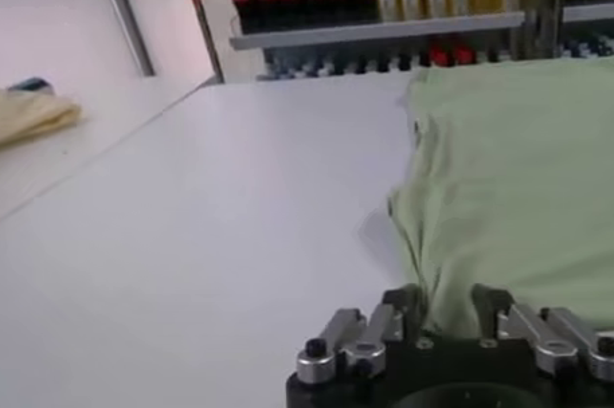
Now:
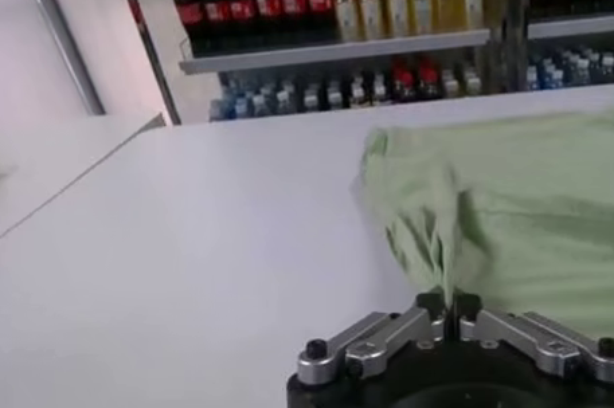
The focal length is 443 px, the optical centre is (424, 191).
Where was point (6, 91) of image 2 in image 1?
[75, 65]
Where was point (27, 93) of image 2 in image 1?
[93, 67]
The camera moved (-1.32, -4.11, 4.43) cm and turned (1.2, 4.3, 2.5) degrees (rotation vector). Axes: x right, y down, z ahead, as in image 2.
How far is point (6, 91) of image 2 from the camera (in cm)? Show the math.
In image 1: (75, 65)
Lens distortion: too large to triangulate
Depth by eye ≈ 166.6 cm
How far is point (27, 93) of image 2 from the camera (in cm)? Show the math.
In image 1: (93, 67)
Lens distortion: small
Without the rotation = (93, 67) rotated by (-1.2, -4.3, -2.5) degrees = (35, 86)
Shift in x = 35 - 27 = 8 px, too small to triangulate
Depth by eye ≈ 168.4 cm
